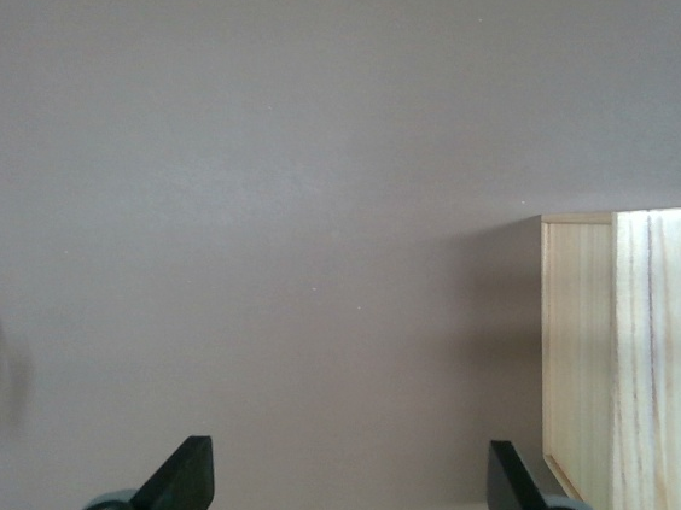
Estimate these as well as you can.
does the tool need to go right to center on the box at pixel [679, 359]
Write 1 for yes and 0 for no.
1
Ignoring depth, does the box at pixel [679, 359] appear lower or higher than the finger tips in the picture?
Higher.
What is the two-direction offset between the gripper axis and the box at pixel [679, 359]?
Right: 0.285m, down: 0.025m.
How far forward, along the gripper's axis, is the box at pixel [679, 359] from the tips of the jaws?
0.263m.
